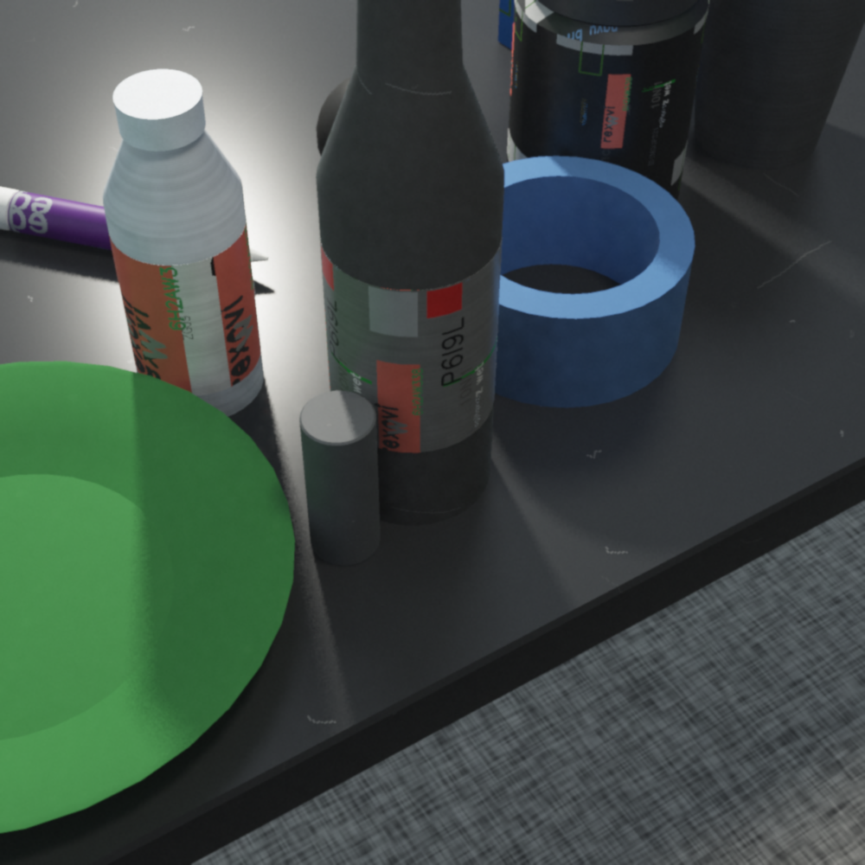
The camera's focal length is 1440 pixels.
What is the distance between the bottle at (182, 245) and the cylinder at (341, 476), measured point to point?
(A) 0.10 metres
(B) 0.05 metres
(A)
What is the distance between the spot at pixel (496, 141) and the spot at pixel (499, 375), measured point to point?
(A) 0.18 metres
(B) 0.04 metres
(C) 0.09 metres
(A)
What is the distance between the spot at pixel (819, 842) and the spot at pixel (222, 434), measured point to point?
(A) 1.82 metres
(B) 3.67 metres
(C) 0.91 metres
(D) 0.45 metres
(C)
What is the distance between the spot at pixel (156, 520) and the spot at pixel (728, 729), measured point to point?
(A) 1.43 metres
(B) 0.60 metres
(C) 0.93 metres
(D) 2.20 metres
(C)
